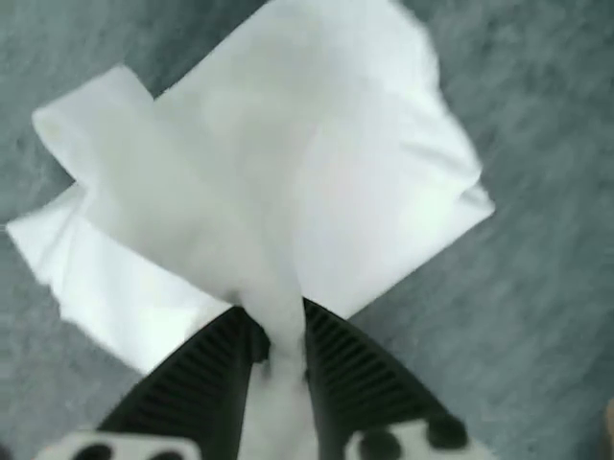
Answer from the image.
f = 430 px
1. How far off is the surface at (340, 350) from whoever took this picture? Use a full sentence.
In this image, the depth of the surface at (340, 350) is roughly 3.9 in.
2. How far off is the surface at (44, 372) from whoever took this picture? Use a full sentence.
In this image, the depth of the surface at (44, 372) is roughly 9.2 in.
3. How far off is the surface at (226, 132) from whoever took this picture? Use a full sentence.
In this image, the depth of the surface at (226, 132) is roughly 7.0 in.
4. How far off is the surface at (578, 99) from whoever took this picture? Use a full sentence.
In this image, the depth of the surface at (578, 99) is roughly 7.7 in.
